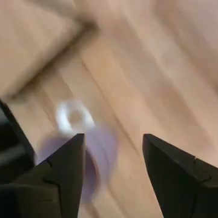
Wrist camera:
Prompt: What is the forward (approach-axis) distance from the jaw tips to the purple mug @ <102, 147> in mm? Reply in plain English.
Response: 102 millimetres forward.

Prompt: How much do the fingers need to go left or right to get in line with the purple mug @ <102, 147> in mm? Reply in plain English.
Response: Approximately 8 millimetres left.

Prompt: In the gripper's own coordinates, how far up or down is the purple mug @ <102, 147> from its approach axis in mm? Reply in plain English.
Response: 68 millimetres down in the wrist view.

